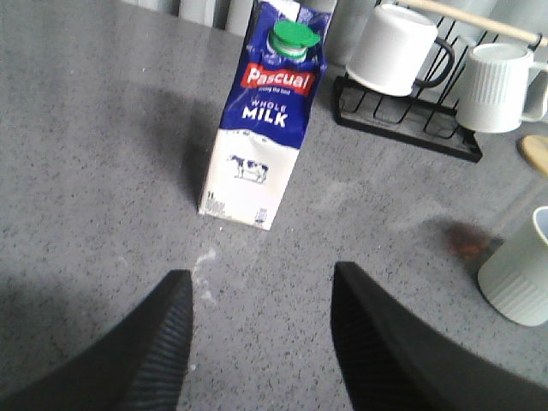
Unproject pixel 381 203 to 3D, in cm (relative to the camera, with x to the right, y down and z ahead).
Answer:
(12.9, 2.0, 50.5)

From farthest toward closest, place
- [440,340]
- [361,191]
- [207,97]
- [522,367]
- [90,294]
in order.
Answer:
[207,97]
[361,191]
[522,367]
[90,294]
[440,340]

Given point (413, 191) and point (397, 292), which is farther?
point (413, 191)

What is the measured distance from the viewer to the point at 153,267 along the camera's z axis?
357mm

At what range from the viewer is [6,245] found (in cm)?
33.7

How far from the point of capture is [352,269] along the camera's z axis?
108 millimetres

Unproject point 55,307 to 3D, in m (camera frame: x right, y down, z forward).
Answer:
(-0.162, 0.090, 0.313)

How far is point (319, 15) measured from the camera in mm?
337

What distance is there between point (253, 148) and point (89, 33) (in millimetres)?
389

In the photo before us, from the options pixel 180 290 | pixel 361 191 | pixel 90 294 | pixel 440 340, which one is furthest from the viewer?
pixel 361 191

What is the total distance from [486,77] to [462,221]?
0.607 feet

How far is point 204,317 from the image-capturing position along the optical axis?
0.338 m

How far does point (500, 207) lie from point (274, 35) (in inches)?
16.56

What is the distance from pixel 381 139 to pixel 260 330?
1.204 ft

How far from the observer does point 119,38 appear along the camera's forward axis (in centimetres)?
61.1

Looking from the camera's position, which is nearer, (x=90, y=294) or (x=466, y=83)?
(x=90, y=294)

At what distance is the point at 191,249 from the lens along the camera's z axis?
14.99 inches

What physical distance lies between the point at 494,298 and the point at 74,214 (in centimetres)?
41.1

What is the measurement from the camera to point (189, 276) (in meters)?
0.113

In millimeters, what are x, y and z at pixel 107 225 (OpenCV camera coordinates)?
(-148, 35, 375)

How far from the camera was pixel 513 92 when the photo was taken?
53.5cm

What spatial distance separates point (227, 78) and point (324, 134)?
0.168 meters

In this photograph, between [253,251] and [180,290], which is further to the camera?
[253,251]
